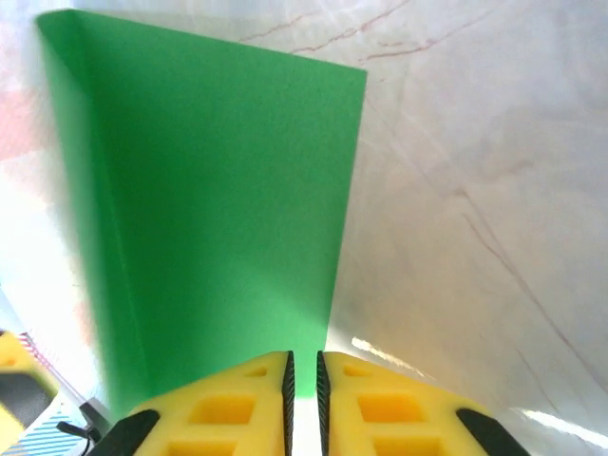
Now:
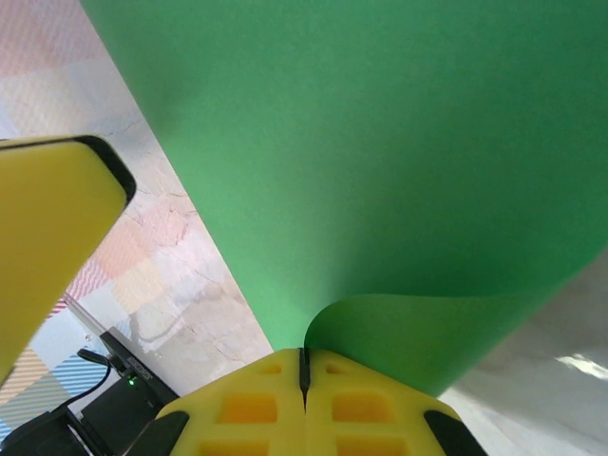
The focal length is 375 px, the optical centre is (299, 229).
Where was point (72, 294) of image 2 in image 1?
[55, 364]
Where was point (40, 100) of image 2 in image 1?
[65, 237]
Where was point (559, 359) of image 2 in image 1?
out of view
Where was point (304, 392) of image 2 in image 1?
on the gripper
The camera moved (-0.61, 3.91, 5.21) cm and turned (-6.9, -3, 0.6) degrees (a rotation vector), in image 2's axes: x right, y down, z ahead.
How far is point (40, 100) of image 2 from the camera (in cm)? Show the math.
Match in image 1: (65, 237)
Lens distortion: small
Without the rotation = (65, 237) rotated by (6.9, 3, -0.6) degrees = (90, 194)
Disparity in y = 194 - 100 = 94 px
Pixels from centre = 194 - 229 = -35 px
Depth = (focal length * move down - pixels from centre * move ahead) / disparity = (375 * 3.91 - (-35) * 5.21) / 94 = (1466.25 - (-182.35)) / 94 = 1648.6 / 94 = 17.5 cm
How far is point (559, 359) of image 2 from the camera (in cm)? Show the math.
Match in image 1: out of view, so can't triangulate
Depth ~ 6.3 cm
